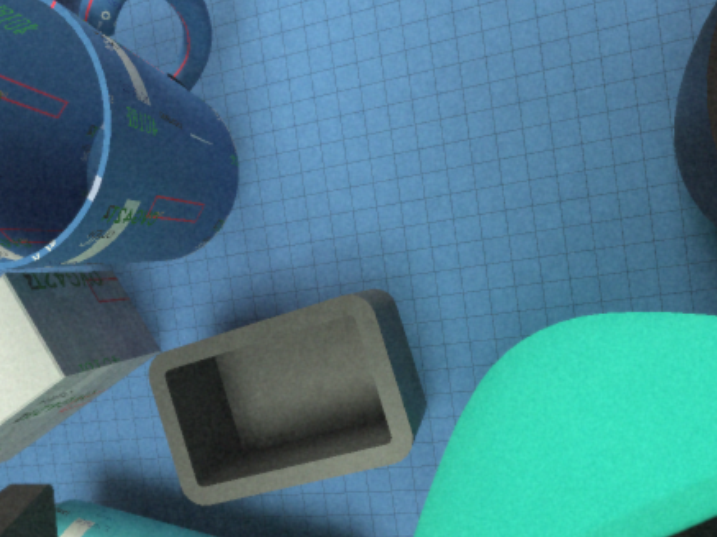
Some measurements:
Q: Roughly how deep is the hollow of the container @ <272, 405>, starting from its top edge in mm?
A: 40
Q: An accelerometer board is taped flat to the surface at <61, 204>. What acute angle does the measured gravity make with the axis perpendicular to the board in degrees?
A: 88
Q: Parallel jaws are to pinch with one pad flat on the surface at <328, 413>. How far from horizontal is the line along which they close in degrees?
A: 90
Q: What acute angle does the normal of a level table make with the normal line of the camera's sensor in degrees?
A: 11
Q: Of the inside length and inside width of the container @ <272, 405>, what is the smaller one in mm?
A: 40
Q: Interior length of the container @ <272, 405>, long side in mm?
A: 67
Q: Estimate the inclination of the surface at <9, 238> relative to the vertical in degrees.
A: 2
